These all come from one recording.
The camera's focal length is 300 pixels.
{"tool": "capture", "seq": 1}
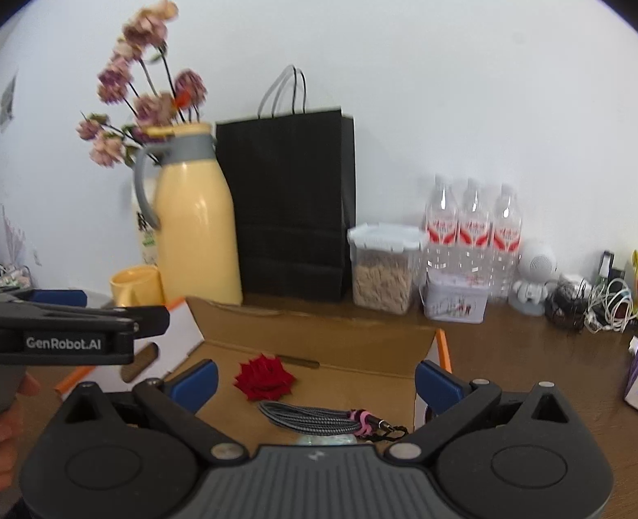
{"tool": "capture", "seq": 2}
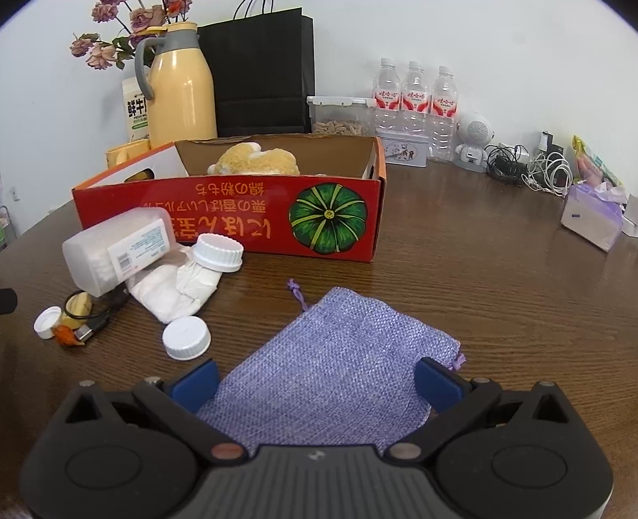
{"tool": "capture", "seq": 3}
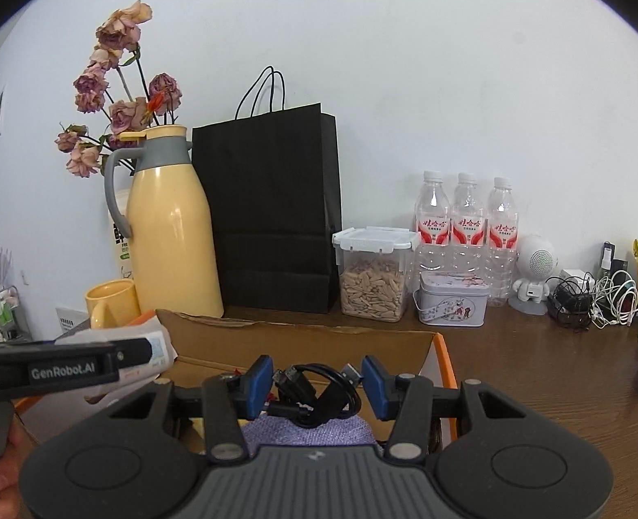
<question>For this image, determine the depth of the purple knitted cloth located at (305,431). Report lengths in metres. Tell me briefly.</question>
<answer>That's 0.147 m.</answer>
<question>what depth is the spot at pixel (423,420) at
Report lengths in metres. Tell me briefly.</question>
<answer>0.064 m, roughly.</answer>
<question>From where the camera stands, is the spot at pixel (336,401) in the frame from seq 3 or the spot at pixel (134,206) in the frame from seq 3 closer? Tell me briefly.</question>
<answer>The spot at pixel (336,401) in the frame from seq 3 is the nearer one.</answer>
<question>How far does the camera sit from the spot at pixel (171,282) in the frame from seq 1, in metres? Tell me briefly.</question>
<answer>It's roughly 0.440 m from the lens.</answer>
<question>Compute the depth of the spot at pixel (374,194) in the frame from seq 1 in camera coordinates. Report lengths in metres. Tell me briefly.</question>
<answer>Roughly 0.568 m.</answer>
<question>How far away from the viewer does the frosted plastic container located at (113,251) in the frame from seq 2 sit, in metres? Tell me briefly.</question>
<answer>Somewhere near 0.178 m.</answer>
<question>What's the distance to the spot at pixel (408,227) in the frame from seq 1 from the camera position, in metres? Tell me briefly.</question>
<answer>Depth: 0.534 m.</answer>
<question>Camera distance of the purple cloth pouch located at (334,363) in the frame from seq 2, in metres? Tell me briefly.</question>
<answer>I'd say 0.154 m.</answer>
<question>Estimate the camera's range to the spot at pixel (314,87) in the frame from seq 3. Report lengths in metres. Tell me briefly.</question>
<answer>I'd say 0.507 m.</answer>
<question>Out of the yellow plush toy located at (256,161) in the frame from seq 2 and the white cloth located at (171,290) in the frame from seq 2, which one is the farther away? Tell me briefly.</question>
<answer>Probably the yellow plush toy.</answer>
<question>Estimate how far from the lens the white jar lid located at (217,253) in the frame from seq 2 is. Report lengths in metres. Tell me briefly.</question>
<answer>0.215 m or so.</answer>
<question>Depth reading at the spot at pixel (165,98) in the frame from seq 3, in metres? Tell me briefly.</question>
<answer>Roughly 0.362 m from the viewpoint.</answer>
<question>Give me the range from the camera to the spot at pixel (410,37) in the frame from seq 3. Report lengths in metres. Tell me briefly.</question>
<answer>It's 0.434 m away.</answer>
